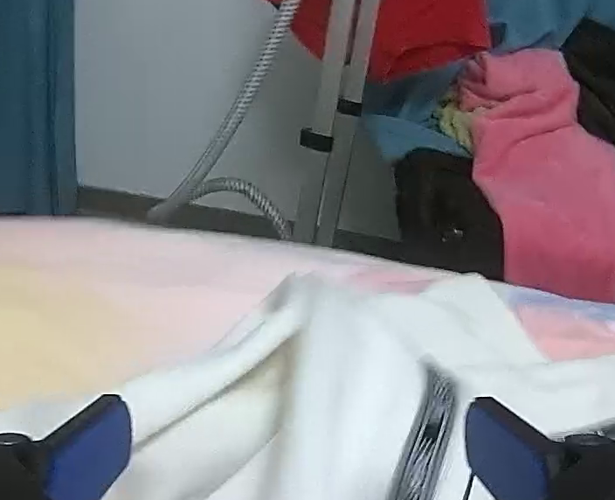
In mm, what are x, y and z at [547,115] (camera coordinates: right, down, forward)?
(474, -264, 1212)

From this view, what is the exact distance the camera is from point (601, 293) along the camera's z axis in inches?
40.26

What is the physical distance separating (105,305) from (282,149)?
1.309 metres

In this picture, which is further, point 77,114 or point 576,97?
point 77,114

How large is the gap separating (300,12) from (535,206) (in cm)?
58.0

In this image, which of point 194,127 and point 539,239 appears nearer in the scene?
point 539,239

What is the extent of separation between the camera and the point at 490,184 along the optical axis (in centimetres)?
114.6

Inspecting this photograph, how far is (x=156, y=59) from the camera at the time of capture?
164.2cm

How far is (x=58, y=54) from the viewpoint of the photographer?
60.90 inches

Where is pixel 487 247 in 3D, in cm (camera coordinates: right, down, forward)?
(30.3, -0.4, 107.4)

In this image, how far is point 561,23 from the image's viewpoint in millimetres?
1369

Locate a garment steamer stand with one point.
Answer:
(355,9)

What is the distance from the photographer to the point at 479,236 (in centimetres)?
108.7

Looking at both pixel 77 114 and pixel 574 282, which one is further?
pixel 77 114

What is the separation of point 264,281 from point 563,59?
3.725 feet

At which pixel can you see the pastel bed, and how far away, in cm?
[14, 288], 42.0 cm

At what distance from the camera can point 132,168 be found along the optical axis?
1803mm

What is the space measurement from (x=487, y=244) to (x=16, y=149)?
129.1 cm

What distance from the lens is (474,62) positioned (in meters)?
1.286
